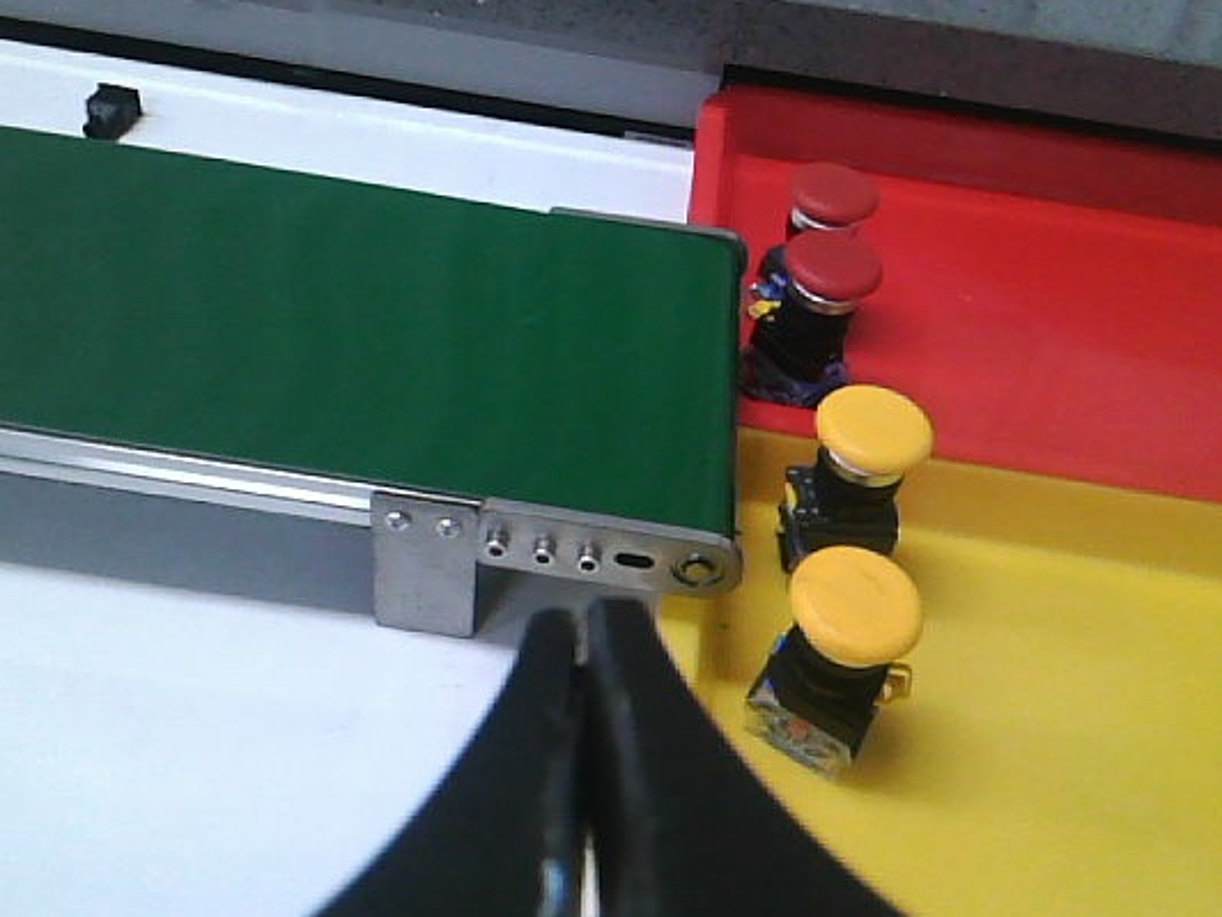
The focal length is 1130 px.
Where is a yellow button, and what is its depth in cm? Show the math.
Pixel: (855, 605)
Edge pixels: (793, 606), (919, 606)
Apparent span = 919 − 793 = 126 px
Actual span ≈ 3.5 cm
Distance from the camera = focal length × actual span / apparent span = 1130 × 3.5 / 126 = 31.4 cm
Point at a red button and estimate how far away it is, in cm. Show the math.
Pixel: (834, 194)
Edge pixels: (793, 194), (876, 194)
Apparent span = 876 − 793 = 83 px
Actual span ≈ 3.4 cm
Distance from the camera = focal length × actual span / apparent span = 1130 × 3.4 / 83 = 46.3 cm
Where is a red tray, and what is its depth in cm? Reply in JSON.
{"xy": [1096, 306], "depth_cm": 54.6}
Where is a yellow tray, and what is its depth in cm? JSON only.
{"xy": [1096, 784], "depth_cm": 36.6}
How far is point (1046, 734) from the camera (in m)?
0.377
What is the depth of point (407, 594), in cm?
37.3
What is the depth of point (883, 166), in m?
0.609
